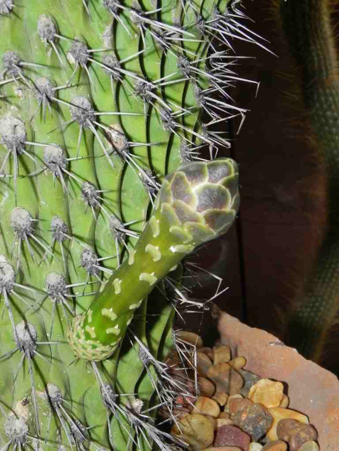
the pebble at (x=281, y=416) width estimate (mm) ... 14
